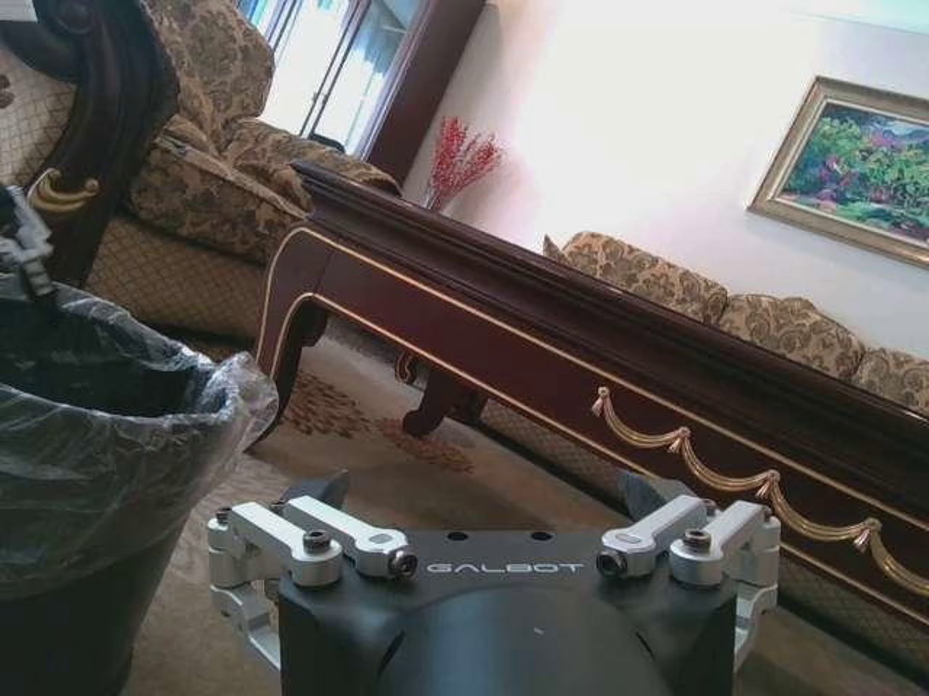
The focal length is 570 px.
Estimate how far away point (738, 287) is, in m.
2.59
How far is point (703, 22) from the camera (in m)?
2.75
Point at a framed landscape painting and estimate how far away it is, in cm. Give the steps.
Position in the image: (846, 180)
Opposite edges: (838, 238), (887, 91)
Size in the image = sqrt((887 - 838)^2 + (238 - 91)^2) = 155 px
Real size ≈ 65.6 cm
Depth = focal length * real size / size in the image = 570 * 65.6 / 155 = 241.2 cm
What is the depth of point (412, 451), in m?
1.47
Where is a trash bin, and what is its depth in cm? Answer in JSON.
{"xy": [124, 424], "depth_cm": 33.5}
